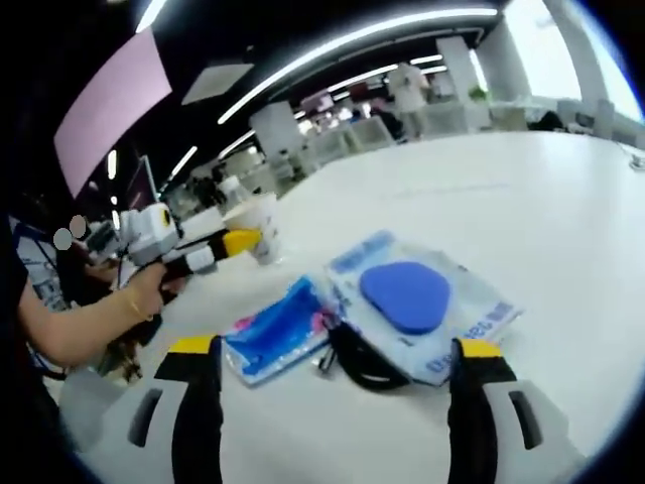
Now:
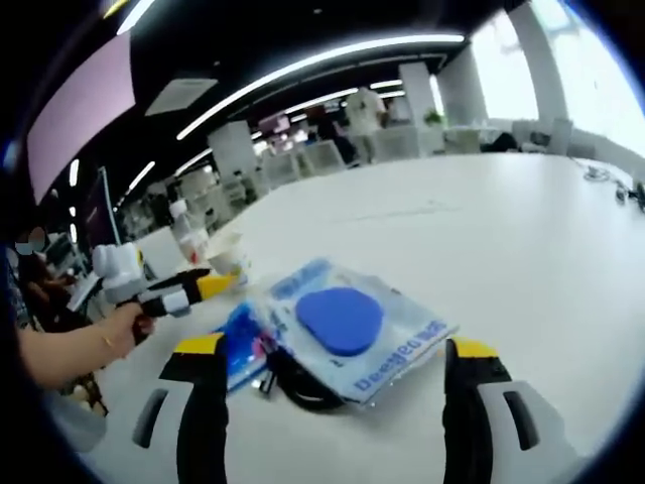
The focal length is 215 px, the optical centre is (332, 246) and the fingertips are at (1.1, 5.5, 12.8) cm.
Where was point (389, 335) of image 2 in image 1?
[458, 314]
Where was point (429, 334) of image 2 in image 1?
[498, 315]
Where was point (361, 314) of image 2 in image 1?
[428, 290]
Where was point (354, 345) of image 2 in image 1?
[423, 323]
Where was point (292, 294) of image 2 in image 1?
[355, 268]
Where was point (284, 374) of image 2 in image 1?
[345, 352]
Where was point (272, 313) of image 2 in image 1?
[334, 287]
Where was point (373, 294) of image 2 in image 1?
[439, 270]
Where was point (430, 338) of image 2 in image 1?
[500, 319]
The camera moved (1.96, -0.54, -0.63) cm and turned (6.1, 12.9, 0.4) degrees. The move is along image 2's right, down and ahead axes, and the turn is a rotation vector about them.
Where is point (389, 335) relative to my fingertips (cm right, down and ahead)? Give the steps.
Match in image 1: (458, 314)
Lens distortion: too large to triangulate
Depth ~ 15.6 cm
Right of the camera ~ 4.6 cm
Down from the camera ~ 7.1 cm
Offset = (right, down, depth) - fingertips = (4.6, 7.1, 15.6) - (1.1, 5.5, 12.8) = (3.5, 1.6, 2.8) cm
Between the fingers? no
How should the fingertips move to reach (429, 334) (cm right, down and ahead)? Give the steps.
Match in image 1: (498, 315)
Lens distortion: too large to triangulate
Depth ~ 14.2 cm
Right of the camera ~ 7.5 cm
Down from the camera ~ 6.8 cm
Offset = (right, down, depth) - fingertips = (7.5, 6.8, 14.2) - (1.1, 5.5, 12.8) = (6.4, 1.3, 1.4) cm
Between the fingers? no
